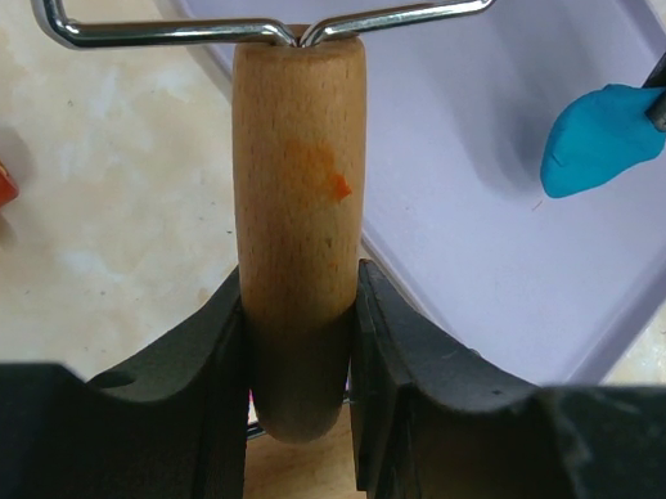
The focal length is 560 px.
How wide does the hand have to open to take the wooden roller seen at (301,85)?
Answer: 2.2 centimetres
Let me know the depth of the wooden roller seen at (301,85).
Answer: 8.6 centimetres
